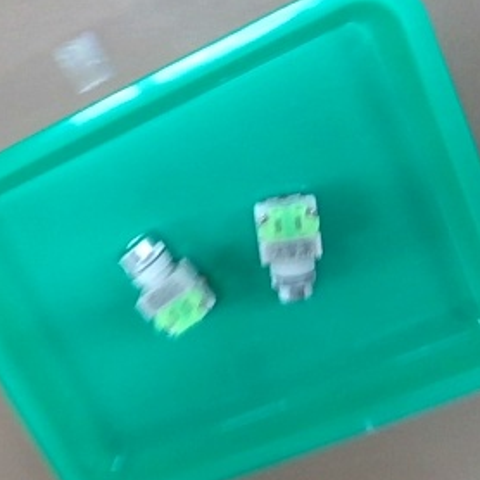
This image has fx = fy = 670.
how wide the green tray is?
[A] 50.3 centimeters [B] 20.7 centimeters [C] 32.3 centimeters

[C]

Can you tell how far the green tray is from the camera?
[A] 89.0 centimeters [B] 36.7 centimeters [C] 57.1 centimeters

[B]

